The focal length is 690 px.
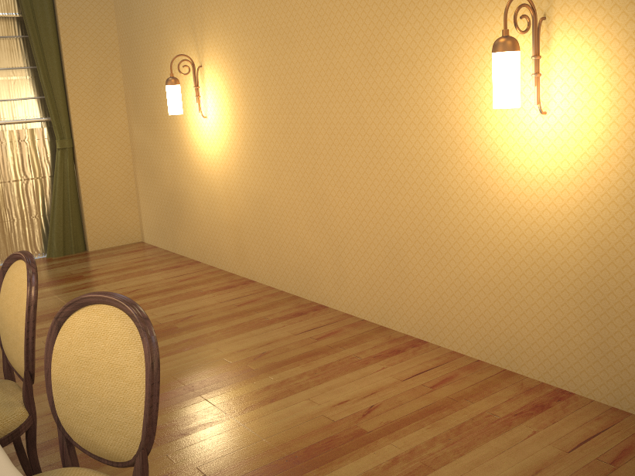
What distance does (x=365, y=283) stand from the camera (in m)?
4.28

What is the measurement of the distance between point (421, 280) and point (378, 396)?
82cm

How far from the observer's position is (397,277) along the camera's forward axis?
13.2 feet

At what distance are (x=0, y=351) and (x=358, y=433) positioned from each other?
248 cm

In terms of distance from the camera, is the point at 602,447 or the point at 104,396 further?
the point at 602,447

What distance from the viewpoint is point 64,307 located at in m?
1.91

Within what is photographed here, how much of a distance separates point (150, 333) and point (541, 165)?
2.03 meters

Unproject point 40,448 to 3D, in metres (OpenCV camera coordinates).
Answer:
(-1.20, 0.91, 3.02)

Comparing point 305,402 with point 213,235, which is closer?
point 305,402

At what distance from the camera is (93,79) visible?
22.0ft

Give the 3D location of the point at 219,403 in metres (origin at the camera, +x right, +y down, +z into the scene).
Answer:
(-0.47, 0.80, 3.33)

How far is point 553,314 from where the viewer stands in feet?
10.4

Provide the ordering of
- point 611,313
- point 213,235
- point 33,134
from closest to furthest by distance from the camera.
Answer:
point 611,313 → point 213,235 → point 33,134

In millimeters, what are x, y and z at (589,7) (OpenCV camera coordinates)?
(1108, -939, 2744)

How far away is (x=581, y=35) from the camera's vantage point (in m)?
2.80

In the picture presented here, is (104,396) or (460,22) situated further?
(460,22)

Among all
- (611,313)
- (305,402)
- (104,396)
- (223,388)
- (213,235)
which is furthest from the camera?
(213,235)

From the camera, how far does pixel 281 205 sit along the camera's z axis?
4894 mm

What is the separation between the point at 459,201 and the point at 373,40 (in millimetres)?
1049

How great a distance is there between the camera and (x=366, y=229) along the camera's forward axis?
4173mm

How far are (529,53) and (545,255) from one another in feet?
3.01

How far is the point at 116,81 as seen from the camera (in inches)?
269

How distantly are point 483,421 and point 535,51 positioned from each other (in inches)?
63.3
